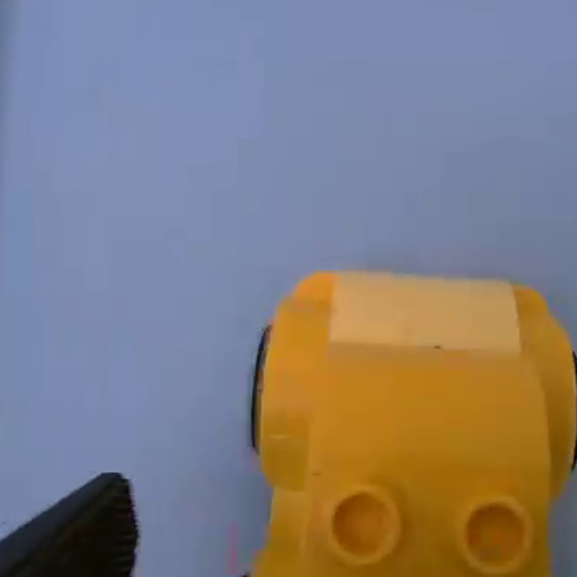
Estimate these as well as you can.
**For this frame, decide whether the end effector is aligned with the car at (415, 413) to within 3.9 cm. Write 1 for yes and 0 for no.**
1

